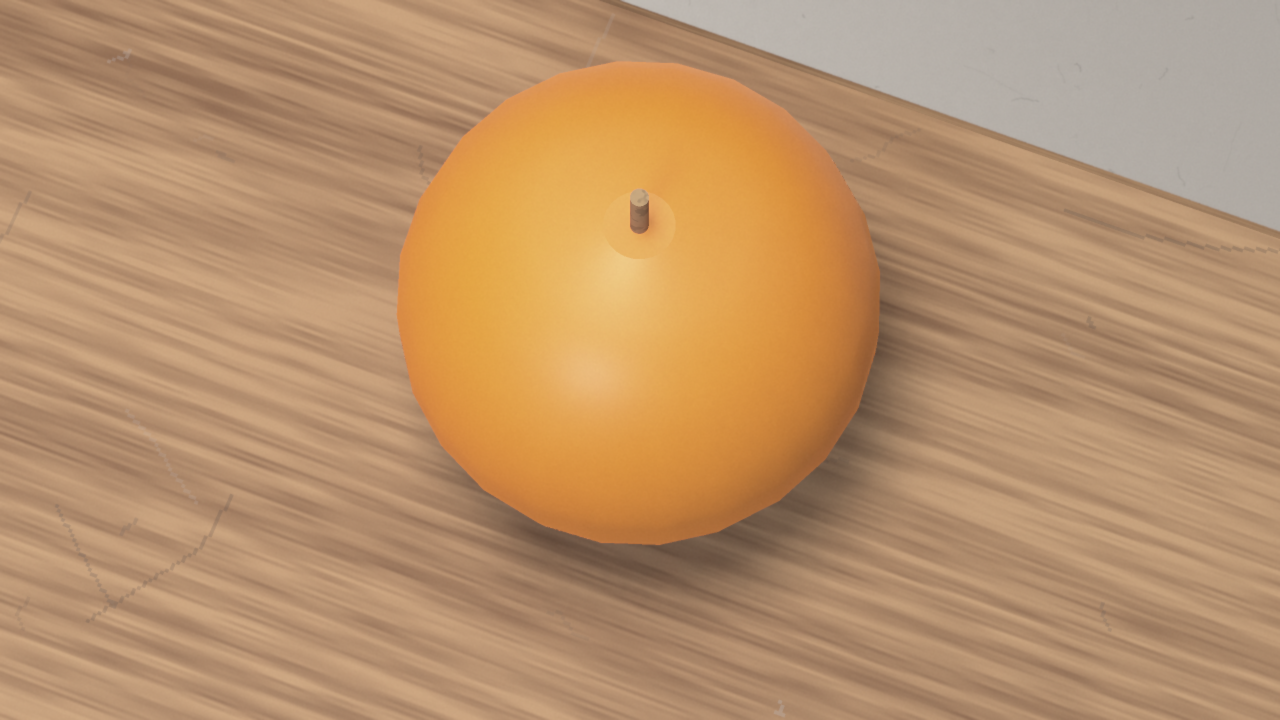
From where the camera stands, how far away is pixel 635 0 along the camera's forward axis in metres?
1.312

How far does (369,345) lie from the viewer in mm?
632

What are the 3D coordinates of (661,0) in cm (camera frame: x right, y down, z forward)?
(0.7, -10.9, 131.3)

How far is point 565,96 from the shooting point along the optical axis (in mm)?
587

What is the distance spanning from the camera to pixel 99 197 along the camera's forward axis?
2.096 ft

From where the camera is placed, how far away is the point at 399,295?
596 millimetres

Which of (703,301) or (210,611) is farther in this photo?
(210,611)

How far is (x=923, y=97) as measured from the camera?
1.303m

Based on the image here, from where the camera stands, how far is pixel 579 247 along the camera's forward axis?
57.2cm

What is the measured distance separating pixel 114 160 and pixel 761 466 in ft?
0.390

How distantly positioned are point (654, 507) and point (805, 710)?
0.048m

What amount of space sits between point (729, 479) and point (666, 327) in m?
0.025

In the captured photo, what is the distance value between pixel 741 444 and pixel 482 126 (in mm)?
58

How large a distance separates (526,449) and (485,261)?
26 millimetres

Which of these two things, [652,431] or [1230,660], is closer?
[652,431]

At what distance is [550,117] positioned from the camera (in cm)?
58.3

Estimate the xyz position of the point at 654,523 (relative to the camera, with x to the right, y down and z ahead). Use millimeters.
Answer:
(2, 22, 586)

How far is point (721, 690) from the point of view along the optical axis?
2.018ft

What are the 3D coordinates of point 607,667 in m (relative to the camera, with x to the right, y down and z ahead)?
(-0.005, 0.044, 0.616)

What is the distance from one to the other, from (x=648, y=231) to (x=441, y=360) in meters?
0.034
